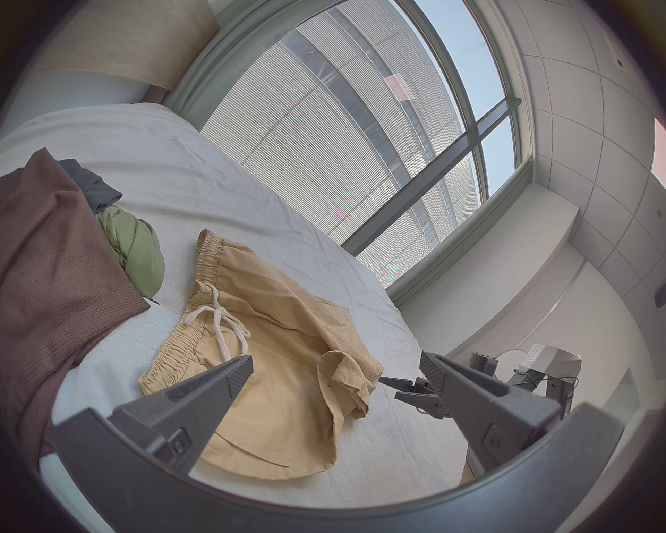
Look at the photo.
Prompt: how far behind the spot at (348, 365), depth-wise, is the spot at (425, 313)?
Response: My estimate is 160.2 cm.

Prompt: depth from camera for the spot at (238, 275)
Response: Maybe 23.3 cm.

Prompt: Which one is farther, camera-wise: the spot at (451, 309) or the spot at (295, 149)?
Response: the spot at (451, 309)

